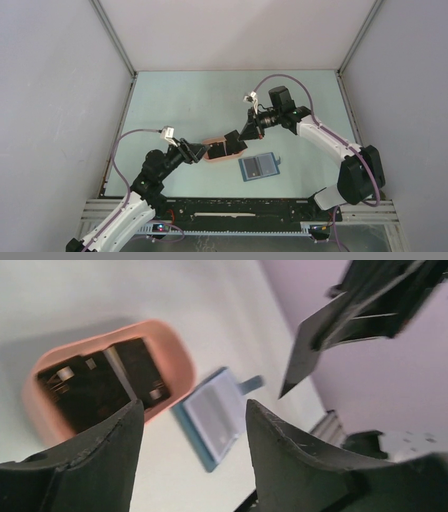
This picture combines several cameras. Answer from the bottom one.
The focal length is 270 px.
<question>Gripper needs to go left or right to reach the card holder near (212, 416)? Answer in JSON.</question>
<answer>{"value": "right"}</answer>
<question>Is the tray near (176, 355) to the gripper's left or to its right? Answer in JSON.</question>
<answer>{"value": "left"}</answer>
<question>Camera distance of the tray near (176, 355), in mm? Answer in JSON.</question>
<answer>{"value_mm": 353}</answer>
